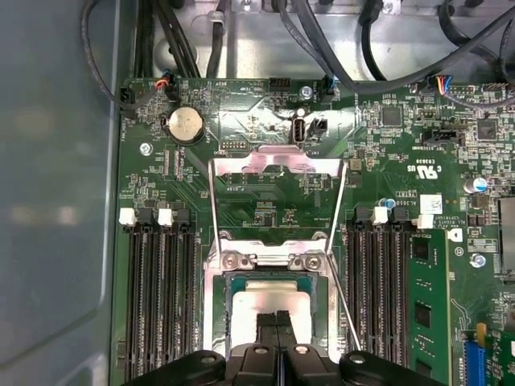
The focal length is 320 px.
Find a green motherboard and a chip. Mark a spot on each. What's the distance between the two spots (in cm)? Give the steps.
Green motherboard: at (424, 269), depth ≈ 16.6 cm
Chip: at (422, 311), depth ≈ 16.5 cm
Difference across the image ≈ 2.2 cm
Depth difference = 16.6 - 16.5 = 0.1 cm
Straight-line distance = sqrt(difference across the image^2 + depth difference^2) = sqrt(2.2^2 + 0.1^2) = 2.2 cm
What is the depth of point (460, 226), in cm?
18.6
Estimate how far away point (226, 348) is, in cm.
17.4
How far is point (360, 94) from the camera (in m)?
0.192
